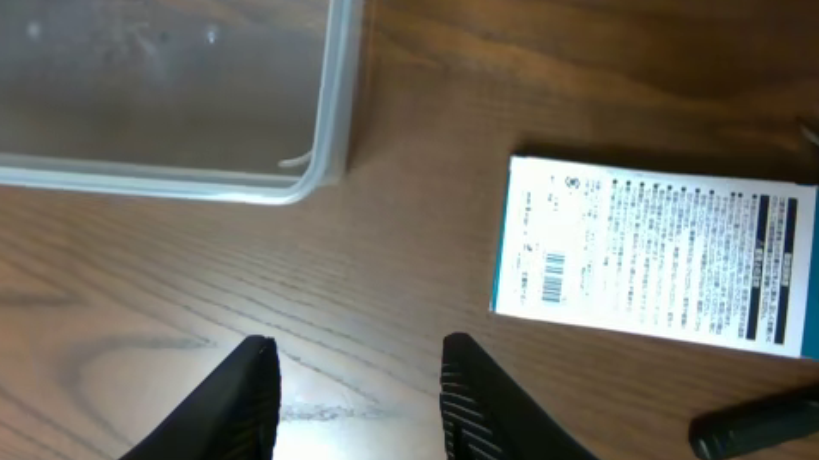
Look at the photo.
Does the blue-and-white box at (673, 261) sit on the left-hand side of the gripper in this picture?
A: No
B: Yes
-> A
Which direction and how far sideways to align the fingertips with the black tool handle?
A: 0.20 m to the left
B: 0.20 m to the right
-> B
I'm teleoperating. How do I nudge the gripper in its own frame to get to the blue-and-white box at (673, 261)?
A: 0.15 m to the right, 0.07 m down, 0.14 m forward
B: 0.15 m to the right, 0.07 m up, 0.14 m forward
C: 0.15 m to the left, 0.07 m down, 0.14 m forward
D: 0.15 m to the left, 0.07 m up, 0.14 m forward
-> A
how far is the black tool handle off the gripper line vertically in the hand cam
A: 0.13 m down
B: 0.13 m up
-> A
